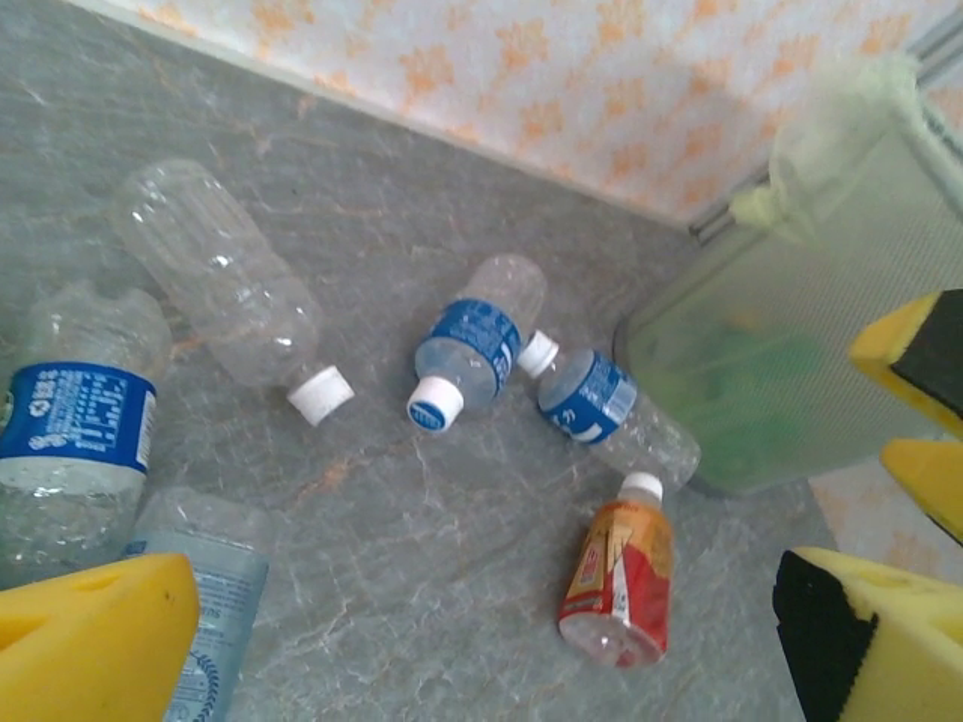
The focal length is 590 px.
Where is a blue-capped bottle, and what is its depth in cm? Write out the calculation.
Position in the image: (467, 357)
Edges: (440, 319), (510, 368)
Size in the image = sqrt((510 - 440)**2 + (368 - 319)**2) = 85 px
True size ~ 5.6 cm
Depth = focal length * true size / size in the image = 590 * 5.6 / 85 = 38.9 cm
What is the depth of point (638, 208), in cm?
75.5
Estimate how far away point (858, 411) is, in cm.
41.5
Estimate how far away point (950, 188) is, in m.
0.329
